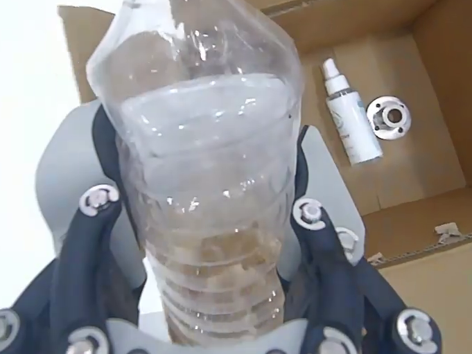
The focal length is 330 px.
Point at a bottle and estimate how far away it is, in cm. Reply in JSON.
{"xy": [344, 102], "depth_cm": 40.0}
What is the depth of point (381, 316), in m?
0.08
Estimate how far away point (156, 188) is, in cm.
10.5
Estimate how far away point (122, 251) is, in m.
0.09
